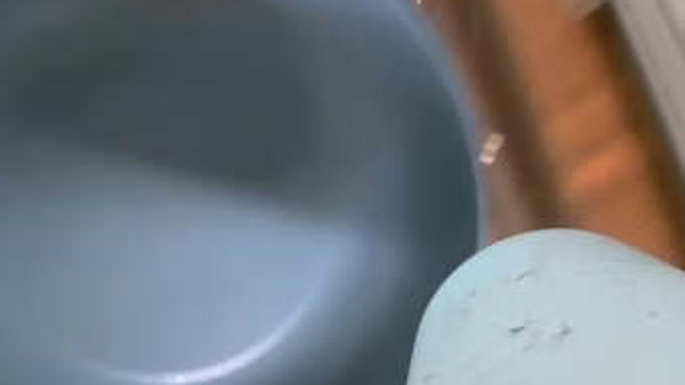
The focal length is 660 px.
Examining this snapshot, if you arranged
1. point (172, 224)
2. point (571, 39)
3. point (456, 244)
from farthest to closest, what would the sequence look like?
point (571, 39) → point (172, 224) → point (456, 244)

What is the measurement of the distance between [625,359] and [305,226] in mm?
193

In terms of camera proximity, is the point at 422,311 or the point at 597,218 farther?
the point at 597,218

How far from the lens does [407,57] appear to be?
22.8 centimetres

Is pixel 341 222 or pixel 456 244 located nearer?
pixel 456 244

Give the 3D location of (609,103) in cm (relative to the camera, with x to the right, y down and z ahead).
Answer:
(12.3, -4.0, 29.8)

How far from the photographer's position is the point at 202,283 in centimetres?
23.9

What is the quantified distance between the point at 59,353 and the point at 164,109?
9.3 cm

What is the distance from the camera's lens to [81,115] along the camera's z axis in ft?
0.79

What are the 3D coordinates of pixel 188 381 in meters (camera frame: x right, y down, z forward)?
(-0.055, 0.068, 0.231)

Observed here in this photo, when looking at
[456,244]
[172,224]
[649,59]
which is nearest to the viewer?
[456,244]

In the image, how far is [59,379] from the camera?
8.72 inches

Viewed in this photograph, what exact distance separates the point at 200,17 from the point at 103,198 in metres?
0.07

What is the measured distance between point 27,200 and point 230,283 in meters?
0.07

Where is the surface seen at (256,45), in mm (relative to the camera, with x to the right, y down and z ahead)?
(-32, -55, 256)

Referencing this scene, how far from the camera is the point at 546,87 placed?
0.29 metres

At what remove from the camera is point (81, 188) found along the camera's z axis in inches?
9.28

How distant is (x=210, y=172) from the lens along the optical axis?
9.76 inches

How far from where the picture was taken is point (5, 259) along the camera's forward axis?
0.23 m

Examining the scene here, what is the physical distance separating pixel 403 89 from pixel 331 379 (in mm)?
105

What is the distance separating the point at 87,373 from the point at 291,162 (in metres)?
0.10

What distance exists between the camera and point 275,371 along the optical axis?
238 millimetres
